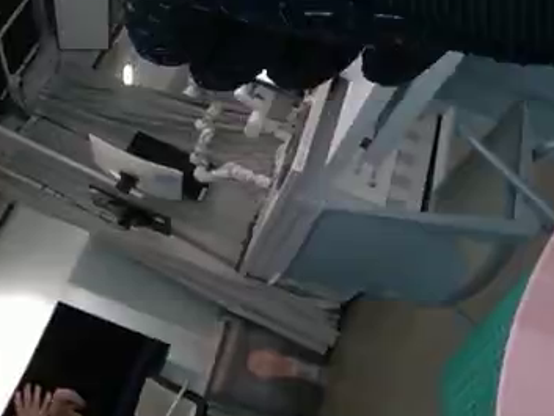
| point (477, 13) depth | 0.067 m |
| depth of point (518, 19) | 0.065 m |
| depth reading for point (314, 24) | 0.077 m |
